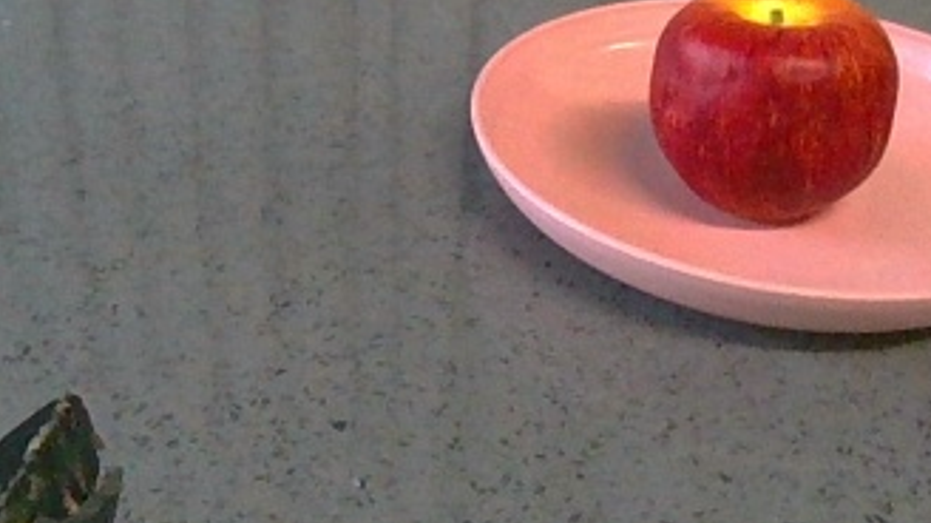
- Reading the photo left to right like a line of English text, do you come to the apple before or after the photo's centre?
- after
- Which thirds line would the apple have to cross the centre of the frame to reach: right or left?
- left
